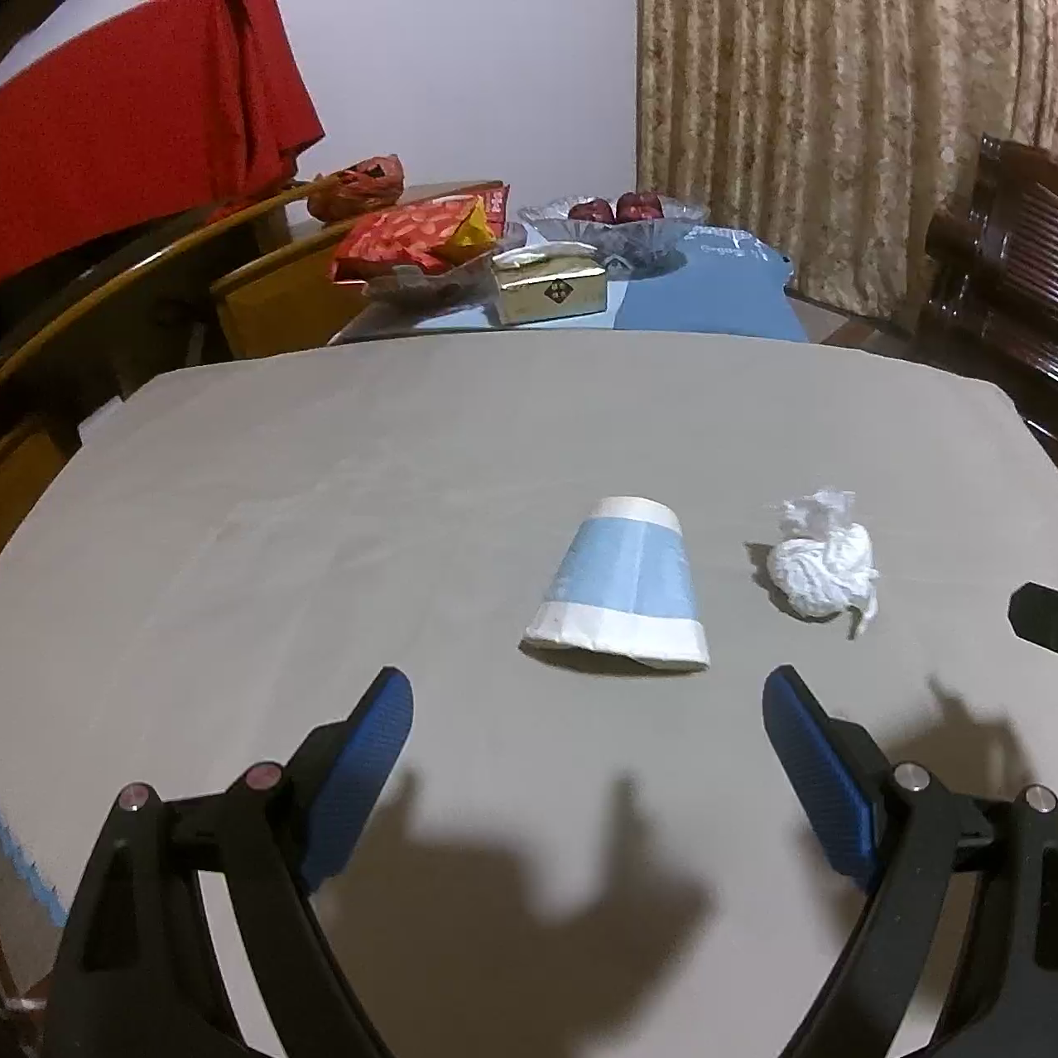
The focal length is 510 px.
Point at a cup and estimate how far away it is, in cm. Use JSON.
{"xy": [617, 589], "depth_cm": 22.7}
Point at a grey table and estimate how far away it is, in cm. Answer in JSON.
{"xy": [336, 464], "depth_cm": 36.2}
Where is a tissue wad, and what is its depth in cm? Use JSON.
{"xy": [824, 565], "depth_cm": 23.8}
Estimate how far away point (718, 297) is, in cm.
56.5
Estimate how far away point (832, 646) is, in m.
0.236
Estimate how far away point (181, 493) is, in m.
0.361
